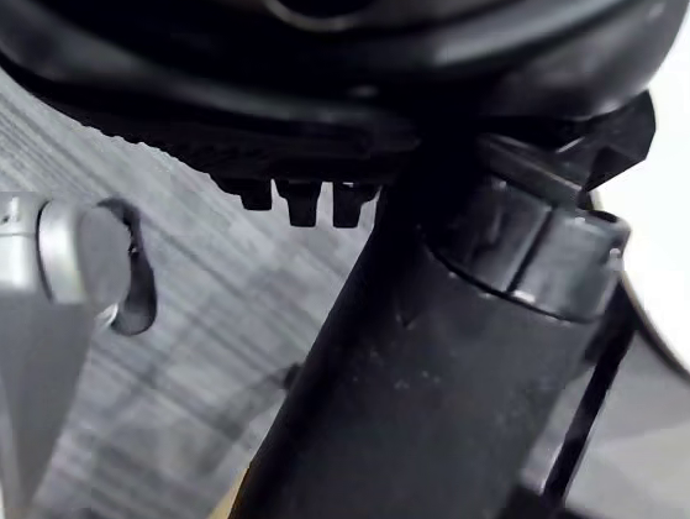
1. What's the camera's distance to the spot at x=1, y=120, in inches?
Somewhere near 21.0 inches.
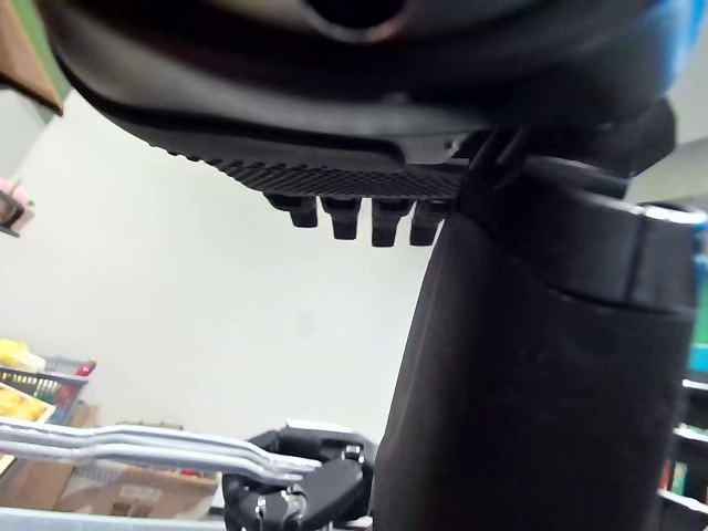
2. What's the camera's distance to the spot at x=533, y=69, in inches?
Somewhere near 1.5 inches.
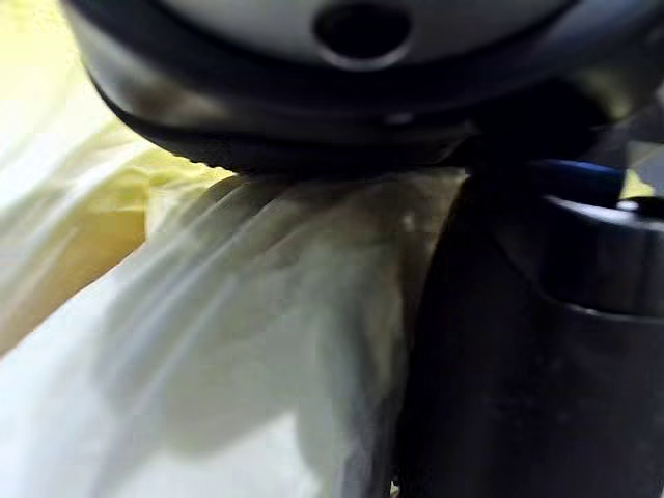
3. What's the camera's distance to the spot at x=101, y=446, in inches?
Somewhere near 2.2 inches.
